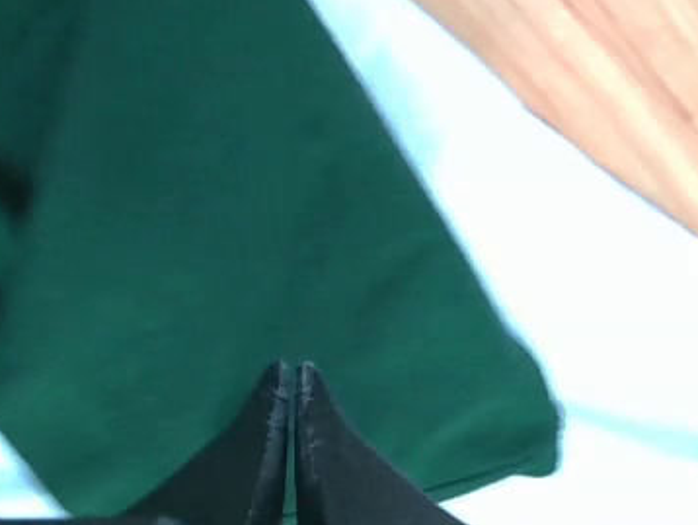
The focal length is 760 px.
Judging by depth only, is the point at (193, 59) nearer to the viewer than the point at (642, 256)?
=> Yes
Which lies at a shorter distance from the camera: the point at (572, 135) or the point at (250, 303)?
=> The point at (250, 303)
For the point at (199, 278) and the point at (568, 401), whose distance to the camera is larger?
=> The point at (568, 401)
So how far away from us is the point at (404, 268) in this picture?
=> 21.8 centimetres
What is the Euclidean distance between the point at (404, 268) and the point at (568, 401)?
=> 13.1 centimetres
